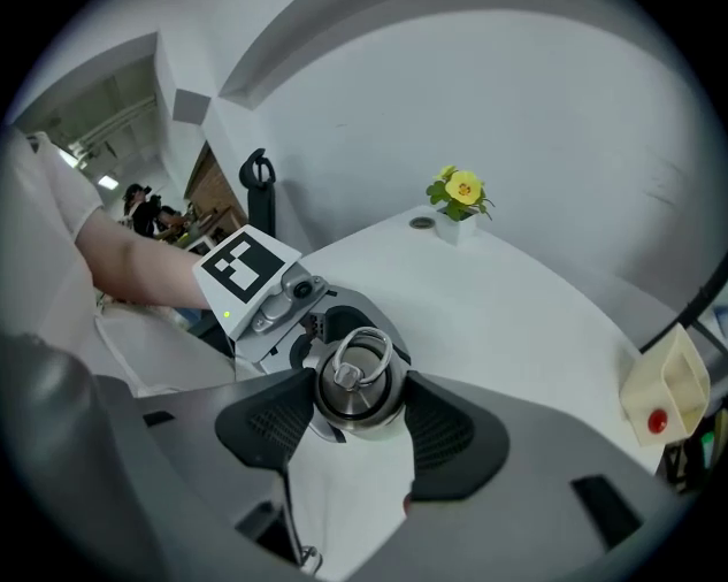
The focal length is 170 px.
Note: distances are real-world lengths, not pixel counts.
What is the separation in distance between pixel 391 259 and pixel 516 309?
0.819ft

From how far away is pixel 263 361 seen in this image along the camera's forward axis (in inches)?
5.10

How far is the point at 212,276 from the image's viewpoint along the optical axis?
0.382ft

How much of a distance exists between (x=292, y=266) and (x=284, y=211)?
1.128 meters

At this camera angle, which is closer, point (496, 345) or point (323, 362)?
point (323, 362)

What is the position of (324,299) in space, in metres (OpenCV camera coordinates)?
(-0.040, 0.009, 0.174)

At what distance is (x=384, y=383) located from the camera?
0.082 m

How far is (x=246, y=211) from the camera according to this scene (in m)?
1.103

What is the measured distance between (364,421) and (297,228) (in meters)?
1.297

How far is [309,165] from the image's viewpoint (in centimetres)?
72.9

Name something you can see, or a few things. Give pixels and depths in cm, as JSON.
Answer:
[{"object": "steel lid", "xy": [359, 375], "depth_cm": 8.0}]

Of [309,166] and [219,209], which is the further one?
[219,209]

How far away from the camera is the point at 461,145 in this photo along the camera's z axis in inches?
14.80

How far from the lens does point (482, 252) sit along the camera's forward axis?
312mm

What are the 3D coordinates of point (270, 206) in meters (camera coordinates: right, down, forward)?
(-0.337, -0.305, 0.548)

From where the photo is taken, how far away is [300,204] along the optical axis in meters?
0.999

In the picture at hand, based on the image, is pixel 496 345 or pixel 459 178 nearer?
pixel 496 345

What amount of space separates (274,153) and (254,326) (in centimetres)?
111.7
